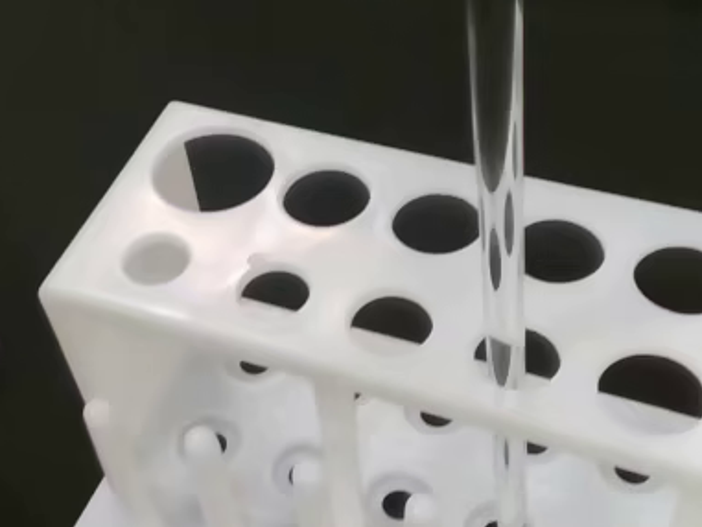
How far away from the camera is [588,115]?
1.377ft

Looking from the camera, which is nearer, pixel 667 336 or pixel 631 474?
pixel 667 336

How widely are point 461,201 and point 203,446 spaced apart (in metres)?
0.086

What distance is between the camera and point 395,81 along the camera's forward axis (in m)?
0.438

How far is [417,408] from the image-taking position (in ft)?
0.792

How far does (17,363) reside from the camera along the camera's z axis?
1.174 ft

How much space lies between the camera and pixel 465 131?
418 mm

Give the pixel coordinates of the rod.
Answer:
(500, 227)

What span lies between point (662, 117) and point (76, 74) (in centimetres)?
22.7

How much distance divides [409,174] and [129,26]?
232 millimetres

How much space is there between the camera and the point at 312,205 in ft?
0.960

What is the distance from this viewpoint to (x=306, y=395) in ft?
1.111

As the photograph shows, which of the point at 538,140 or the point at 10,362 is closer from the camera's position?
the point at 10,362

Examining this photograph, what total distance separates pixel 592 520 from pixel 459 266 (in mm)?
95

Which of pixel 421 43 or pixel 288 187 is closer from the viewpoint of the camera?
pixel 288 187

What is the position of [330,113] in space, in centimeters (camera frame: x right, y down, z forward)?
(-0.8, -5.7, 42.9)

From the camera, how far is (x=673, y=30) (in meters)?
0.449

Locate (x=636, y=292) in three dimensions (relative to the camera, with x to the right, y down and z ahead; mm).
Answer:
(63, 6, 250)
